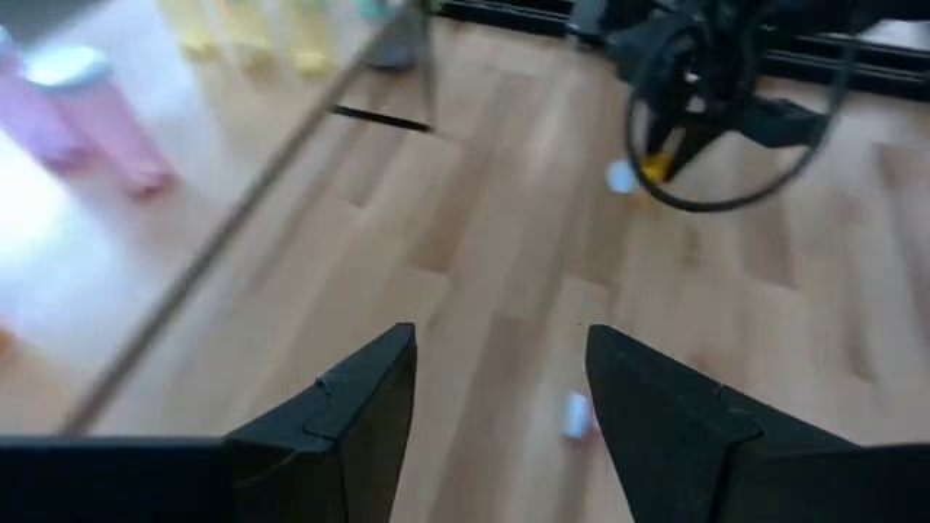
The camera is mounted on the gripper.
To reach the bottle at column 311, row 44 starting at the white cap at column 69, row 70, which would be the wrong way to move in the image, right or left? left
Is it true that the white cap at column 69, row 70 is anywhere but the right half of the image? yes
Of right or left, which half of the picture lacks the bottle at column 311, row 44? right
